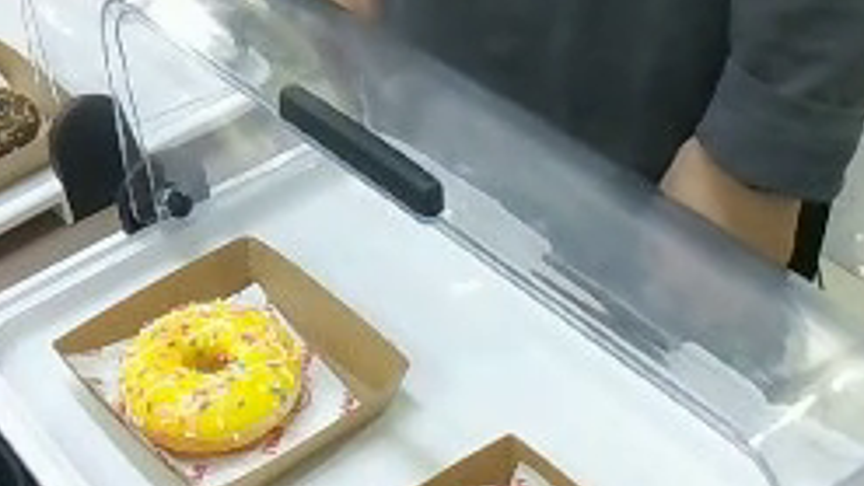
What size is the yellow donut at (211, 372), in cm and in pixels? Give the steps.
True span ≈ 9.2 cm
Edge pixels: (120, 377), (306, 377)
Span in the image = 306 - 120 = 186 px
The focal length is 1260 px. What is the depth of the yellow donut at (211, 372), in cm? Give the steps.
Depth = focal length · true span / span in the image = 1260 · 9.2 / 186 = 62.3 cm
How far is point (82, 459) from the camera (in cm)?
61.8
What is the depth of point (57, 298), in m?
0.692
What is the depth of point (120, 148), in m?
0.699
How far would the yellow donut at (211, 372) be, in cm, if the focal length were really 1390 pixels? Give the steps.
Depth = focal length · true span / span in the image = 1390 · 9.2 / 186 = 68.8 cm
